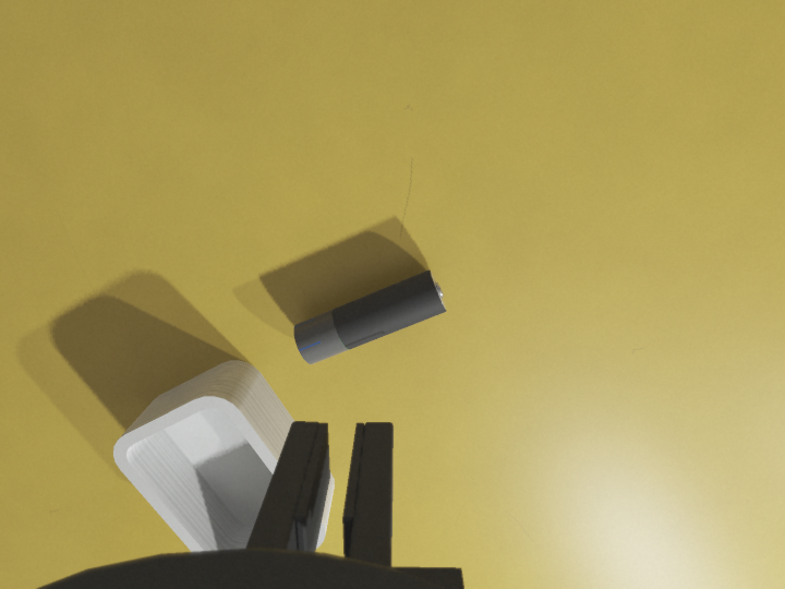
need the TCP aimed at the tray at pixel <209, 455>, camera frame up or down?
down
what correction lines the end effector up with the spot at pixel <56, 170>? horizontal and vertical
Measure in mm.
left: 142; up: 58
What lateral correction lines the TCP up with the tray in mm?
left: 90
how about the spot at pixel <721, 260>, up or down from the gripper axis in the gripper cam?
up
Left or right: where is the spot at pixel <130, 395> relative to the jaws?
left
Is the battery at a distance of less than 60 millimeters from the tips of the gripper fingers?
no
